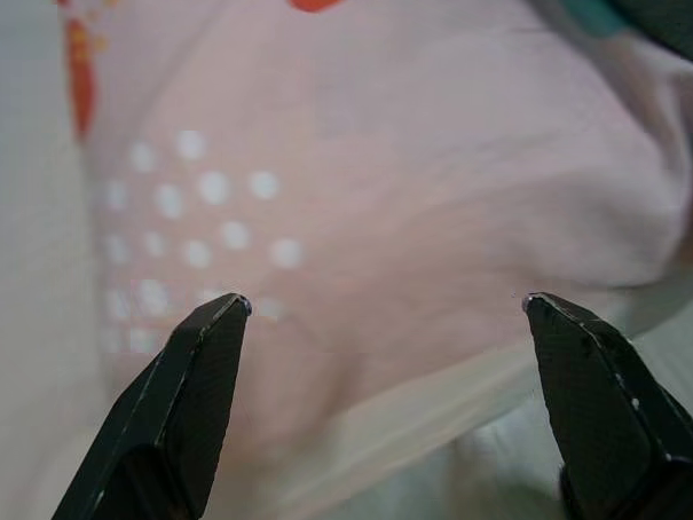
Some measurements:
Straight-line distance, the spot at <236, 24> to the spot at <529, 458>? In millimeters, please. About 742 mm, straight-line.
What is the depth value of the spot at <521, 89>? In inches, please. About 8 in.
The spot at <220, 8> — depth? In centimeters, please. Looks like 20 cm.
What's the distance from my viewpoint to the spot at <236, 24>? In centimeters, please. The spot at <236, 24> sits about 20 cm away.
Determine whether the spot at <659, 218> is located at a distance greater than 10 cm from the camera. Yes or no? yes
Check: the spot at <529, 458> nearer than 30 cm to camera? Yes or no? no
